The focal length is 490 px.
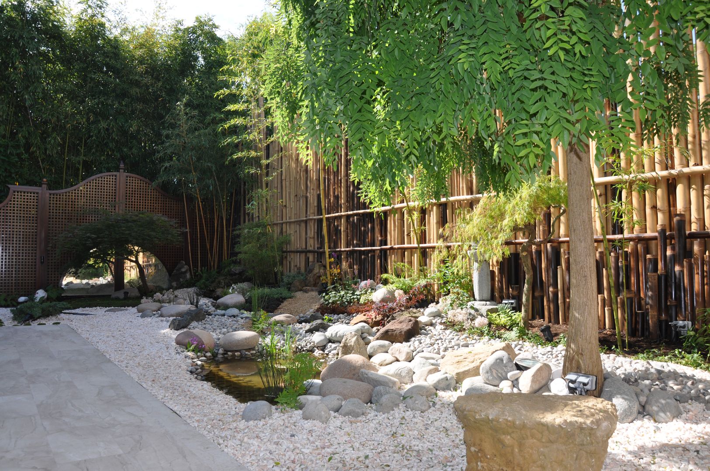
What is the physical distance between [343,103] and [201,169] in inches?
365

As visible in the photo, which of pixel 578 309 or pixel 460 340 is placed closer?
pixel 578 309

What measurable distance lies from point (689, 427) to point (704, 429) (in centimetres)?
7

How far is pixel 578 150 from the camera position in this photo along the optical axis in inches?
111

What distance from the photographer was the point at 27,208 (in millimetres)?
9734

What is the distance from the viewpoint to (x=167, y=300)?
879 centimetres

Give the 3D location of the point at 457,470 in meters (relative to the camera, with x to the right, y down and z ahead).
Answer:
(0.46, 1.06, 2.21)

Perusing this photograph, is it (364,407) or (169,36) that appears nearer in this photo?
(364,407)

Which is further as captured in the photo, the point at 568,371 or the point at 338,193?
the point at 338,193

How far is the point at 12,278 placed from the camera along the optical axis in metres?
9.66

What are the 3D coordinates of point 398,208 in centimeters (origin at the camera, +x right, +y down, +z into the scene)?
(65, -41, 732)

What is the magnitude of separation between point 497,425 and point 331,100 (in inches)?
66.1

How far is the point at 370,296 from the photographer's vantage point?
6957mm

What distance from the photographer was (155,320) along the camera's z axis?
22.7 ft

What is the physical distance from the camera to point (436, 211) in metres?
6.68

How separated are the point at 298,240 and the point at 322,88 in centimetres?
760

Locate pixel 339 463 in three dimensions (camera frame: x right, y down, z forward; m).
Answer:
(-0.07, 1.07, 2.29)

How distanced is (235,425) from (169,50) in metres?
11.7

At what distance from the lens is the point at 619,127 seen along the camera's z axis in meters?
2.03

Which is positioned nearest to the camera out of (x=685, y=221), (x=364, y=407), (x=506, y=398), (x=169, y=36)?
(x=506, y=398)

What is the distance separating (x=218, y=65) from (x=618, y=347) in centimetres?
1124

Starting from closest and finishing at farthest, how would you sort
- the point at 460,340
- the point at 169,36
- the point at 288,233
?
the point at 460,340, the point at 288,233, the point at 169,36

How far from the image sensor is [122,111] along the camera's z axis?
449 inches
